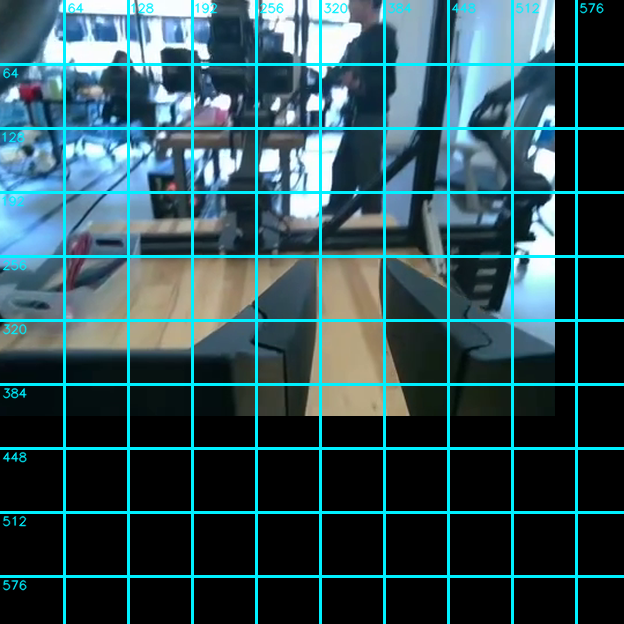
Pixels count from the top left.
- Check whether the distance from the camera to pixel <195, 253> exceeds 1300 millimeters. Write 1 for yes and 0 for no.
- 0
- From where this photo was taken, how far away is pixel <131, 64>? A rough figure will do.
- 3670 millimeters
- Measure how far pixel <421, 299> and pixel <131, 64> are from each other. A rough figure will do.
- 4091 millimeters
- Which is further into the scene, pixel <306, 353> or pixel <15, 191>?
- pixel <15, 191>
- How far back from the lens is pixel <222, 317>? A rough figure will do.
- 601 millimeters
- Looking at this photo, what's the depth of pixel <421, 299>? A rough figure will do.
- 74 millimeters
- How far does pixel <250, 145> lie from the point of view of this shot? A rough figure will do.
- 718 millimeters
